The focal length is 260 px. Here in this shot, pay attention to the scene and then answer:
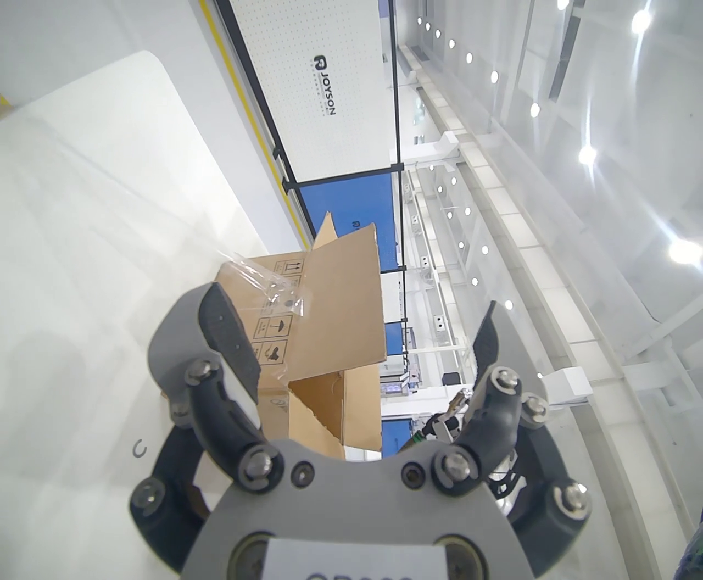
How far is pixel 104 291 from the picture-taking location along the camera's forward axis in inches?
10.04

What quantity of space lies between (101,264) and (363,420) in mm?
538

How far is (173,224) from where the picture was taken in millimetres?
354

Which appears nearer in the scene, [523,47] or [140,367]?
[140,367]

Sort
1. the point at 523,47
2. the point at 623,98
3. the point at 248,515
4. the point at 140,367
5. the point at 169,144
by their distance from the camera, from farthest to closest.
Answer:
the point at 523,47, the point at 623,98, the point at 169,144, the point at 140,367, the point at 248,515

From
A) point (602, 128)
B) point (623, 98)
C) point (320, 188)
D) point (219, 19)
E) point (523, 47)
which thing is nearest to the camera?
point (219, 19)

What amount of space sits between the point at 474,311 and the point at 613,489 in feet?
14.143

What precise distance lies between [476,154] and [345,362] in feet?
25.022

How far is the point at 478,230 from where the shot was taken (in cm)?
663.5

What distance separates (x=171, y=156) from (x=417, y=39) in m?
10.940

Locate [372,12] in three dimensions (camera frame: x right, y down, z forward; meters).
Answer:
(0.092, -1.811, 1.595)

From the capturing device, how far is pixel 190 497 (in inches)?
2.74

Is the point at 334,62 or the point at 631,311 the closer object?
the point at 334,62

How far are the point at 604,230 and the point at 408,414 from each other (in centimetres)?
512.7

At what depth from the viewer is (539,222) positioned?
17.579ft

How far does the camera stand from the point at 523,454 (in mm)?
77

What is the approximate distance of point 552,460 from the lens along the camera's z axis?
6.9 cm

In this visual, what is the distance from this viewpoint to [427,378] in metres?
6.523

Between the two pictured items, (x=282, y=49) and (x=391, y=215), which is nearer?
(x=282, y=49)

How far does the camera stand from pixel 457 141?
6339 mm

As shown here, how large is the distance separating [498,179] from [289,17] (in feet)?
19.353

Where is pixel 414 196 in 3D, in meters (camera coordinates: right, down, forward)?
(1.682, -2.786, 7.755)

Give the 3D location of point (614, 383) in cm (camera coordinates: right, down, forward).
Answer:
(434.4, 158.6, 413.4)
